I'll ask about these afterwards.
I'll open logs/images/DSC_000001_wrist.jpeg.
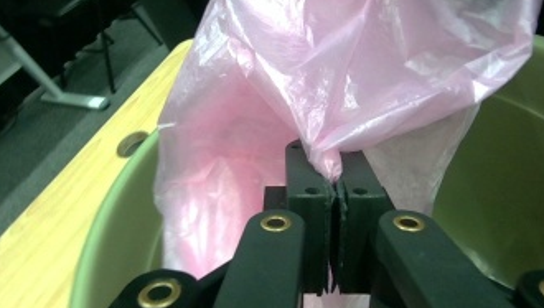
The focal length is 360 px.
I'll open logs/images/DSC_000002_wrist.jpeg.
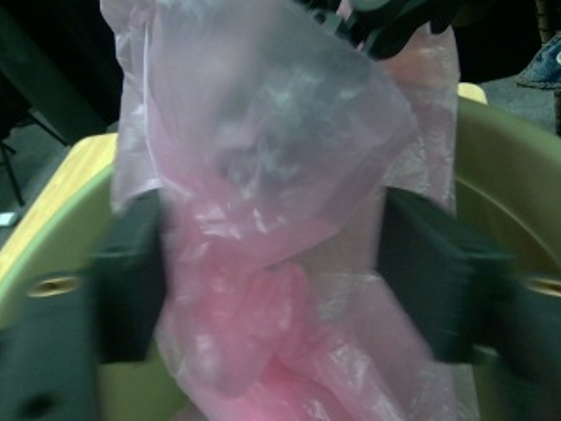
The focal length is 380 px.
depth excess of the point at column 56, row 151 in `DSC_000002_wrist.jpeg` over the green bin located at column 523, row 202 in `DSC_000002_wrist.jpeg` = 1.756 meters.
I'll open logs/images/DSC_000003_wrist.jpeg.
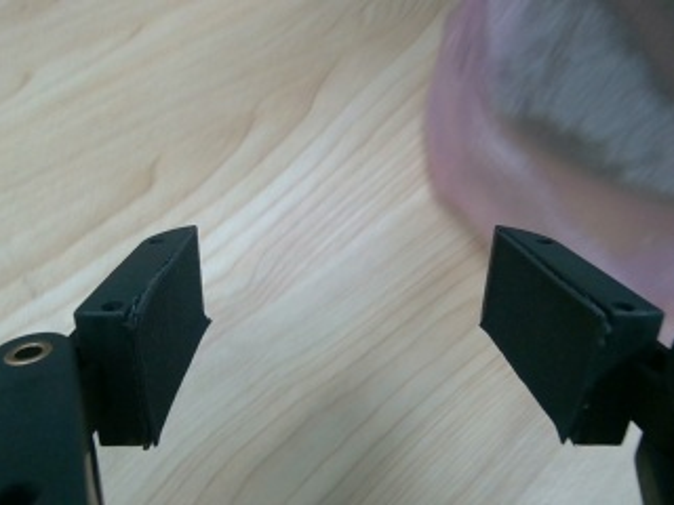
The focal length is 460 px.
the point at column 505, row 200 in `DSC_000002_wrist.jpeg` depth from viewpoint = 0.139 meters.
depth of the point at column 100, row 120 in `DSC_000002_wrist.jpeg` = 1.491 meters.
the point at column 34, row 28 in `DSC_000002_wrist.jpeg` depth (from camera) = 1.209 meters.
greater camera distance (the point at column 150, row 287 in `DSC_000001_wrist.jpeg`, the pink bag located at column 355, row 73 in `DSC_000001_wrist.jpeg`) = The pink bag located at column 355, row 73 in `DSC_000001_wrist.jpeg`.
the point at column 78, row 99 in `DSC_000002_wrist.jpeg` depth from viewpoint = 1.390 meters.
